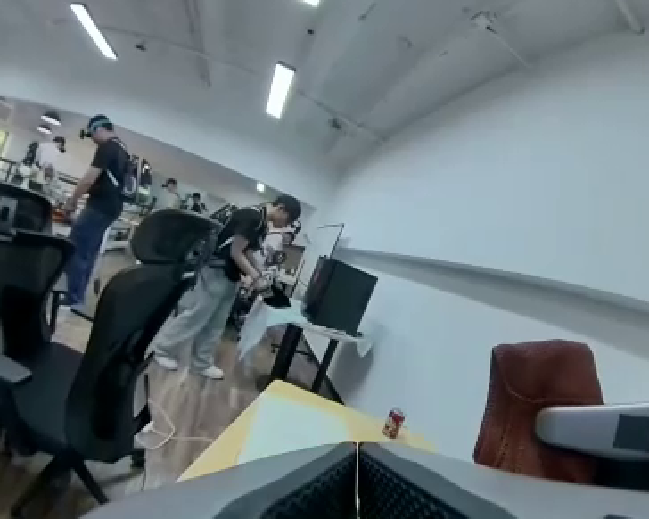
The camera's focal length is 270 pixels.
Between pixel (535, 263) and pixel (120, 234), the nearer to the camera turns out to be pixel (535, 263).
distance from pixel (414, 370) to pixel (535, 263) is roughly 1.01 m
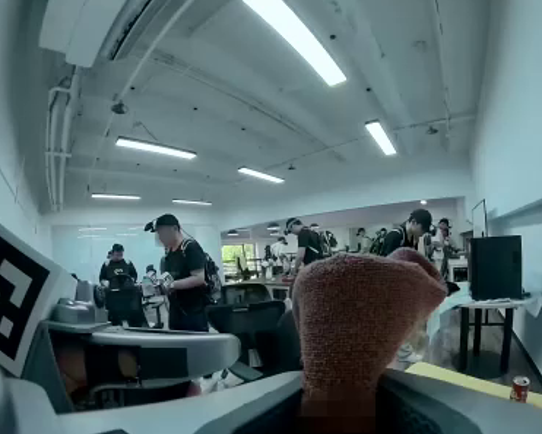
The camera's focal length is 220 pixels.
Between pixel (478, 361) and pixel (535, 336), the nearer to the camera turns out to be pixel (535, 336).
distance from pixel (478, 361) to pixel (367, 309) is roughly 2.53 m
